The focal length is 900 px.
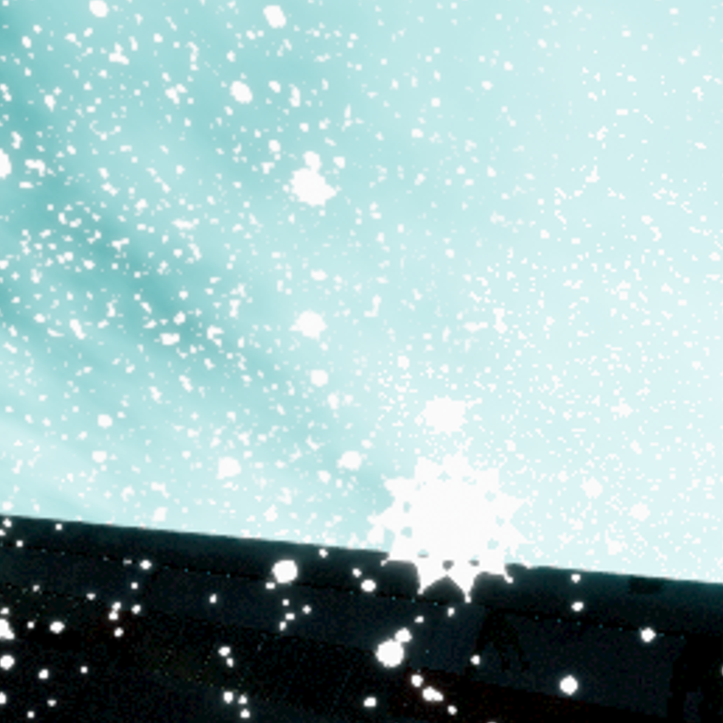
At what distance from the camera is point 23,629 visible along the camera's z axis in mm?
27329

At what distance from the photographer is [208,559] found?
2372 cm

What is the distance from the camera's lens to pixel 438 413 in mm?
3285

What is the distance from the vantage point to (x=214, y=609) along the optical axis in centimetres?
2254

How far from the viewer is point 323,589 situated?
2064 cm

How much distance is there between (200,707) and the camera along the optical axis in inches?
805

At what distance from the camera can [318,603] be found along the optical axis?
67.1 feet
